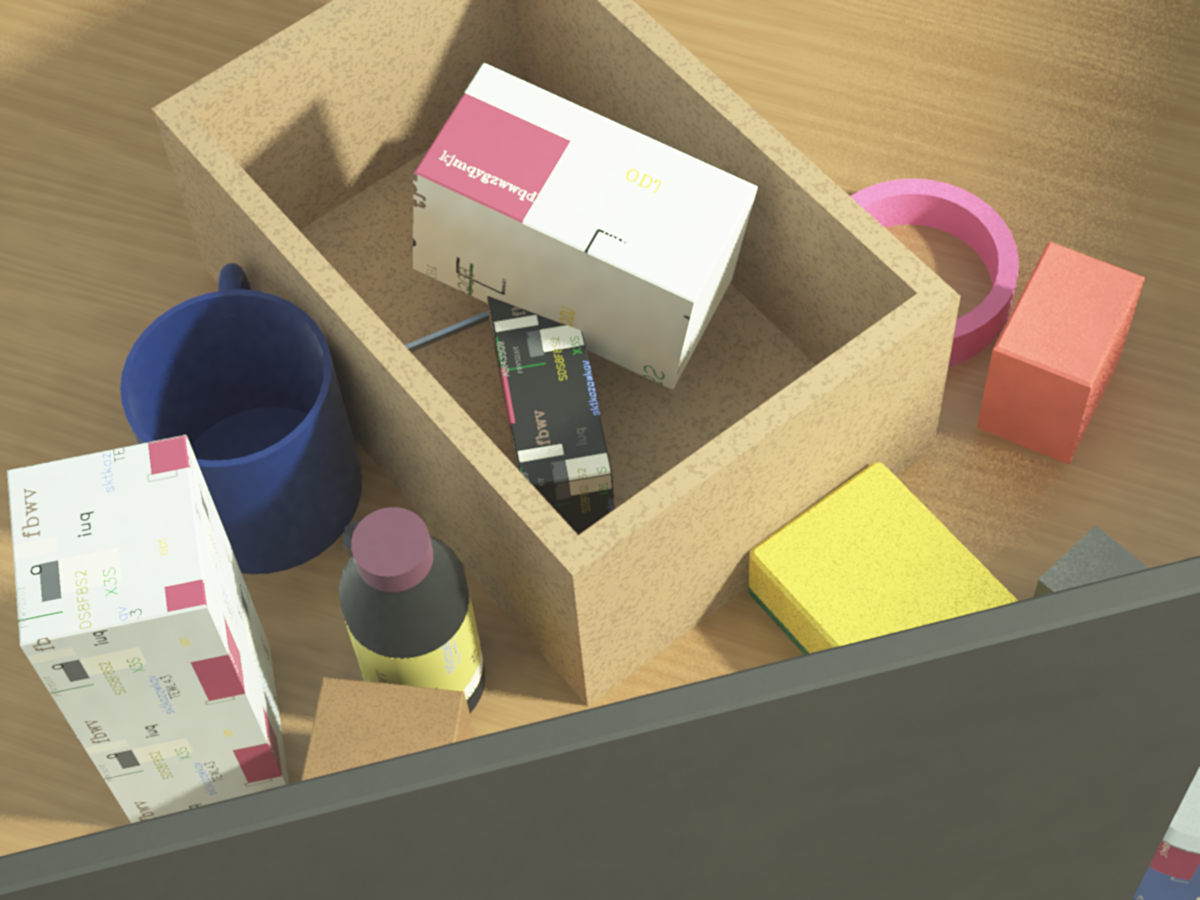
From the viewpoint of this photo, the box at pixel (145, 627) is 74.9 cm away.
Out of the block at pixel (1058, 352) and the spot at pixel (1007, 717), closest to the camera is the spot at pixel (1007, 717).
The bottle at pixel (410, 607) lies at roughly 82.5 cm from the camera.
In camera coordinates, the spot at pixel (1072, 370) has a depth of 90.9 cm.
